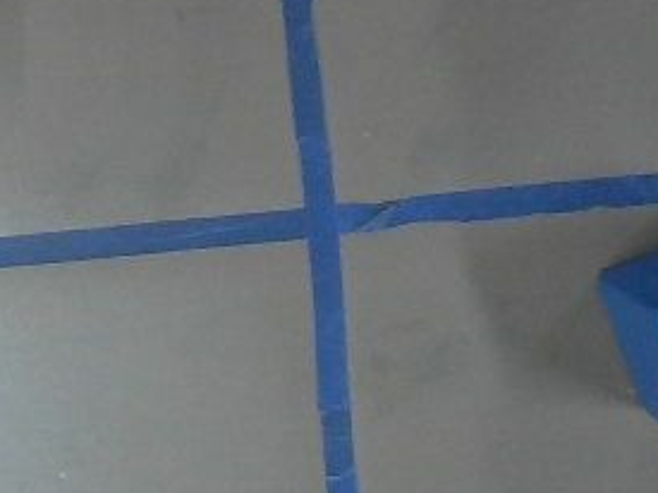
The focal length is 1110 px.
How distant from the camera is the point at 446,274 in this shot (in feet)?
1.185

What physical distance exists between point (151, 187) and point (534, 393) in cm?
14.0

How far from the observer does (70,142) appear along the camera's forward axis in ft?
1.118

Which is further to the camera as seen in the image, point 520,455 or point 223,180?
point 520,455

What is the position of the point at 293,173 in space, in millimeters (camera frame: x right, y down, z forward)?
(-11, -23, 350)

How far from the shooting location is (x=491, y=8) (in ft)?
1.143

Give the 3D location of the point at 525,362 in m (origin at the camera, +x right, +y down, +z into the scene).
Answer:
(0.062, 0.037, 0.369)

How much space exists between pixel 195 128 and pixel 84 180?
0.126ft

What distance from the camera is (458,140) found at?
13.94 inches

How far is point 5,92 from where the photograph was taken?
0.336 m

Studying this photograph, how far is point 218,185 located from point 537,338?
0.113 m

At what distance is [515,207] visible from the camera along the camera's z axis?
0.360 metres

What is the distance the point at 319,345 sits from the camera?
1.184ft

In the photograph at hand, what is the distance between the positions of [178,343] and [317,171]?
0.071 metres

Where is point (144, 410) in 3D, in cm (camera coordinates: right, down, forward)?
(-6.0, 5.3, 35.8)

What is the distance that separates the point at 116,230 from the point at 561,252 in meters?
0.141

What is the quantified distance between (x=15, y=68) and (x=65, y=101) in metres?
0.019

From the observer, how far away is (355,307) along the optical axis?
1.181 ft

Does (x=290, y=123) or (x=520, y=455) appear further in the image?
(x=520, y=455)

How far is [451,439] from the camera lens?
371 mm
